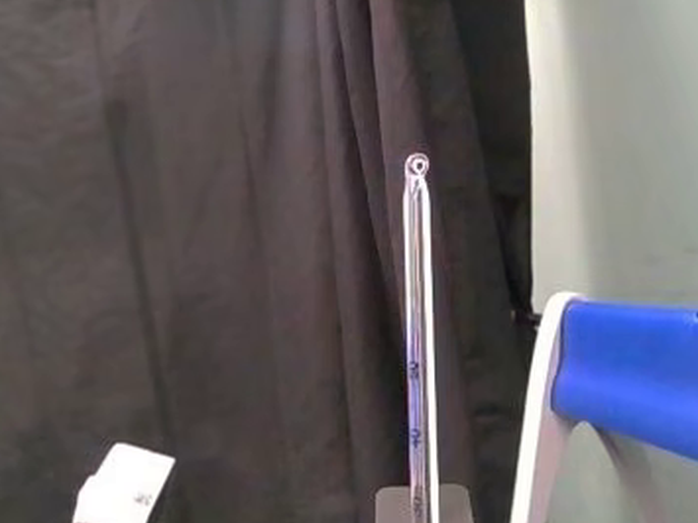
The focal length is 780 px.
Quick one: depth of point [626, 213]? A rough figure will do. 109 centimetres
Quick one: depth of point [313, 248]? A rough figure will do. 112 centimetres
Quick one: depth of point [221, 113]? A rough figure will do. 117 centimetres
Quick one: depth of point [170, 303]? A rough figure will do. 117 centimetres
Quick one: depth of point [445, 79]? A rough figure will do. 91 centimetres
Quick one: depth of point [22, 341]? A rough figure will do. 118 centimetres
